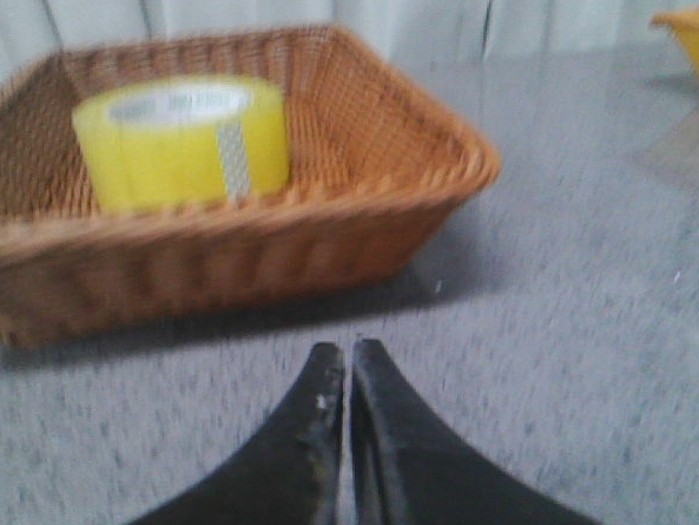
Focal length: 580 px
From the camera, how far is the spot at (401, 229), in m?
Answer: 0.224 m from the camera.
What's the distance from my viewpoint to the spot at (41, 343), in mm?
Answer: Estimated at 235 mm.
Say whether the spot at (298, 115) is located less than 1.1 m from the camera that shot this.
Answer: yes
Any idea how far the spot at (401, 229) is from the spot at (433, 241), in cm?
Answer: About 8.2 cm, straight-line.
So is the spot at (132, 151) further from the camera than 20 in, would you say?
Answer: no
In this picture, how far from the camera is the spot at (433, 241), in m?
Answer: About 0.303 m from the camera.
